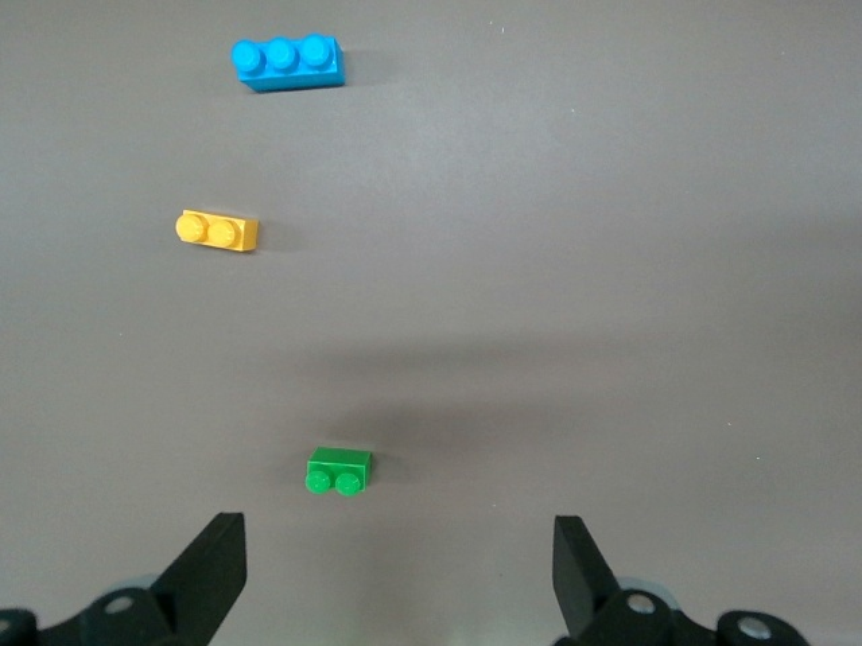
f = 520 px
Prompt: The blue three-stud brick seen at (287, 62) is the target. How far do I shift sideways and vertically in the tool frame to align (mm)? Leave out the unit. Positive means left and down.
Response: [124, -276]

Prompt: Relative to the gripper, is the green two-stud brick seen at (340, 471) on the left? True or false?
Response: true

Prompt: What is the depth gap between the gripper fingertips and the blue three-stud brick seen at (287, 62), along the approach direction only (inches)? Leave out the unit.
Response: 13.0

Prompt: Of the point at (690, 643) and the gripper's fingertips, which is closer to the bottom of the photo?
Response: the point at (690, 643)

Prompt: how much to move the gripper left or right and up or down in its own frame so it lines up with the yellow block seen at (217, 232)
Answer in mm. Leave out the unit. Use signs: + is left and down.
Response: [200, -125]

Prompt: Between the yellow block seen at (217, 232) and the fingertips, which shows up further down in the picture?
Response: the fingertips

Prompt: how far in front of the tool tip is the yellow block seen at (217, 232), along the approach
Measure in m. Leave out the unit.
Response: 0.349

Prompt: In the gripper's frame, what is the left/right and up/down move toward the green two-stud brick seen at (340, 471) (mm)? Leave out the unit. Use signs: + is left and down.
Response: [91, 123]

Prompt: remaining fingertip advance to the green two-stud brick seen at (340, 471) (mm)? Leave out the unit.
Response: 379

